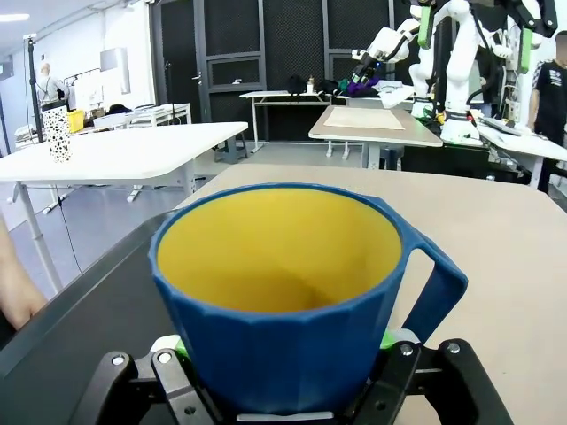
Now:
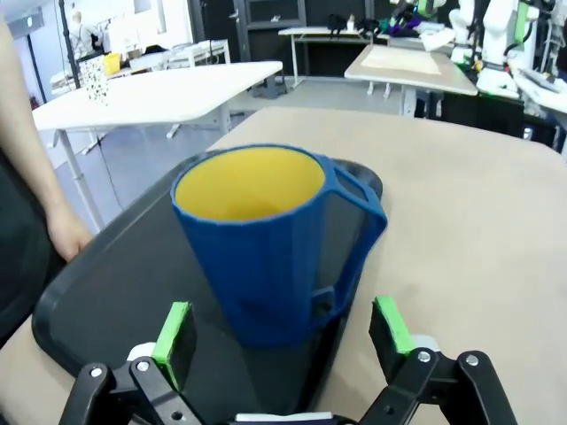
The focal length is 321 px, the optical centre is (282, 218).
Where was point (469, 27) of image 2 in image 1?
[428, 81]
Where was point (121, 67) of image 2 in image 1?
[85, 125]
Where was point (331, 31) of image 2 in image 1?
[291, 94]
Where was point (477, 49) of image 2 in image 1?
[437, 102]
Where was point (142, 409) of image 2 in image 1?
on the gripper
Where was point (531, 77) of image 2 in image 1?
[491, 124]
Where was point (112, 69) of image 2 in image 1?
[76, 126]
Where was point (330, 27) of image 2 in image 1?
[290, 89]
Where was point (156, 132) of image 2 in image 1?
[117, 193]
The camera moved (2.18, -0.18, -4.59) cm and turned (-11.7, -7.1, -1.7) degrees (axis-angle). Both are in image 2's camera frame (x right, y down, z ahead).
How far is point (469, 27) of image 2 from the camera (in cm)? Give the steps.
Match in image 1: (428, 81)
Lens distortion: too large to triangulate
Depth by eye ~ 155.2 cm
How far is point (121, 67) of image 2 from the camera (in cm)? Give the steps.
Match in image 1: (85, 125)
Lens distortion: too large to triangulate
Depth by eye ~ 270.3 cm
